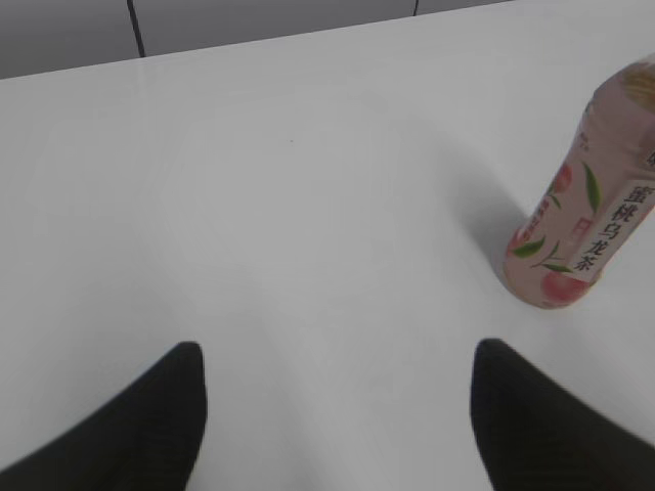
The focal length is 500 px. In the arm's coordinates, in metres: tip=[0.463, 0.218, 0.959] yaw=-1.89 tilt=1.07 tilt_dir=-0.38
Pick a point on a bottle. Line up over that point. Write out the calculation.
Bottle: at (599, 196)
Going straight down, the gripper lands: below the image
Offset right in the image: about 0.166 m
Offset up in the image: about 0.157 m
Image right, in the arm's axes = (cos(yaw), sin(yaw)) = (cos(-1.89), sin(-1.89)) = (-0.314, -0.949)
Image up, in the arm's axes = (-sin(yaw), cos(yaw)) = (0.949, -0.314)
Move = offset right * image right + offset up * image up = 0.166 * (-0.314, -0.949) + 0.157 * (0.949, -0.314) = (0.097, -0.207) m
Target = tip + move = (0.463, 0.218) + (0.097, -0.207) = (0.560, 0.011) m
Distance to move = sqrt(0.097^2 + (-0.207)^2) = 0.229 m
Lined up before moving (within 0.02 m)? 0.229 >= 0.02, so no
